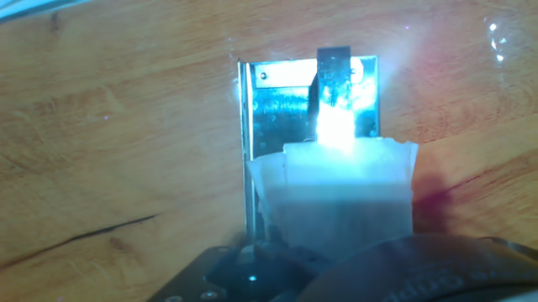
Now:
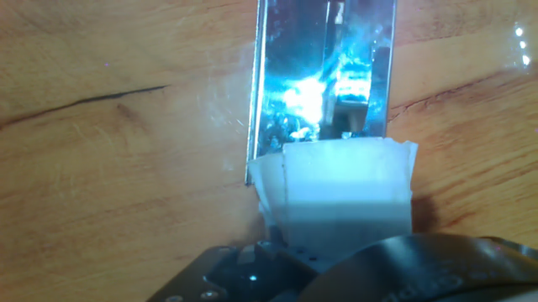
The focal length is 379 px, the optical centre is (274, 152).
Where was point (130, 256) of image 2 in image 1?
out of view
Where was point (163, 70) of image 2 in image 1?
[153, 199]
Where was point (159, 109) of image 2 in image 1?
[152, 238]
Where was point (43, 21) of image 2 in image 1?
[29, 162]
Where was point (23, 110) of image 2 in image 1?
[18, 252]
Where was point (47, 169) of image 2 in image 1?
out of view
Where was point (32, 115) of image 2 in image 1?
[27, 256]
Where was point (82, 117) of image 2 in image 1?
[77, 253]
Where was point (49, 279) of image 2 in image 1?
out of view
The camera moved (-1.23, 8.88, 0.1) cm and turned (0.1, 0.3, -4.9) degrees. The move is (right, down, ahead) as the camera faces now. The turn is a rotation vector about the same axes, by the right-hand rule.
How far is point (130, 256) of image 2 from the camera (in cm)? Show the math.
In image 1: out of view, so can't triangulate
Depth by eye ~ 28.1 cm
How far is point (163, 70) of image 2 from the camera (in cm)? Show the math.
In image 1: (153, 199)
Lens distortion: small
With the camera's turn undone = (153, 199) rotated by (-0.1, -0.3, 4.9) degrees = (147, 189)
Disparity in y = 189 - 70 = 119 px
Pixels from centre = 189 - 152 = 37 px
Depth = (focal length * move down - pixels from centre * move ahead) / disparity = (379 * 8.88 - 37 * 0.1) / 119 = (3365.52 - 3.7) / 119 = 3361.82 / 119 = 28.3 cm
